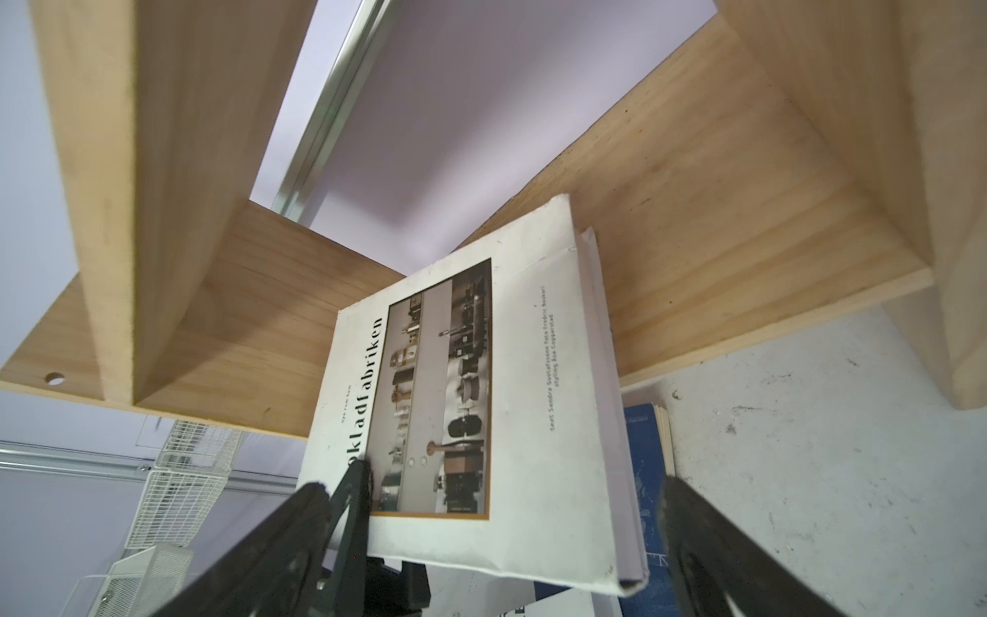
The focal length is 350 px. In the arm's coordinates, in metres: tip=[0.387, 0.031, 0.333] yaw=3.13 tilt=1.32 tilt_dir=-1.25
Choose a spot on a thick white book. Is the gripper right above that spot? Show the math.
Thick white book: pixel (471, 391)
Where the gripper would land: (830, 556)
Error right in the image ≈ -0.071 m
Error up in the image ≈ 0.069 m
Image right, in the arm's axes = (cos(yaw), sin(yaw)) = (cos(3.13), sin(3.13)) = (-1.000, 0.012)
Image up, in the arm's axes = (-sin(yaw), cos(yaw)) = (-0.012, -1.000)
Move = error right * image right + error up * image up = -0.071 * (-1.000, 0.012) + 0.069 * (-0.012, -1.000) = (0.070, -0.070) m
Goal = tip + move = (0.387, 0.031) + (0.070, -0.070) = (0.457, -0.039) m
Length of the move = sqrt(0.070^2 + (-0.070)^2) = 0.099 m
Lined up (within 0.02 m)? 0.099 >= 0.02, so no
